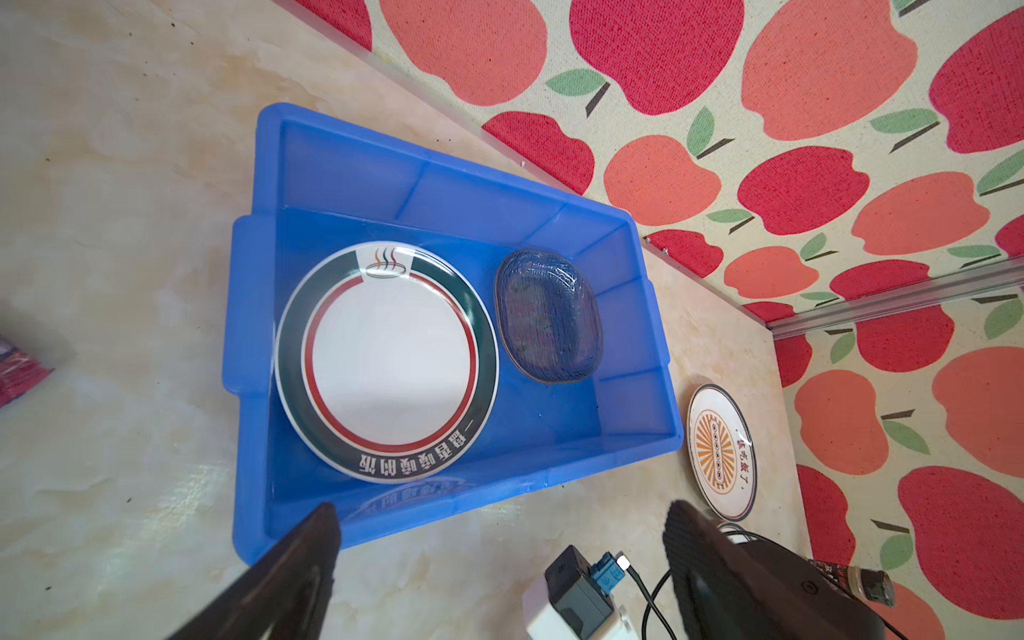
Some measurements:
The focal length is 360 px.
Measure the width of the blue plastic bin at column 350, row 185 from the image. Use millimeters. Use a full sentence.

The physical width of the blue plastic bin at column 350, row 185 comes out to 241 mm.

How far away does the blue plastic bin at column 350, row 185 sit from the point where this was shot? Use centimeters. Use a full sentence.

The range from the camera to the blue plastic bin at column 350, row 185 is 28.5 cm.

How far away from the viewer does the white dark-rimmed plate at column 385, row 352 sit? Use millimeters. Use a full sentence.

The camera sees the white dark-rimmed plate at column 385, row 352 at a depth of 294 mm.

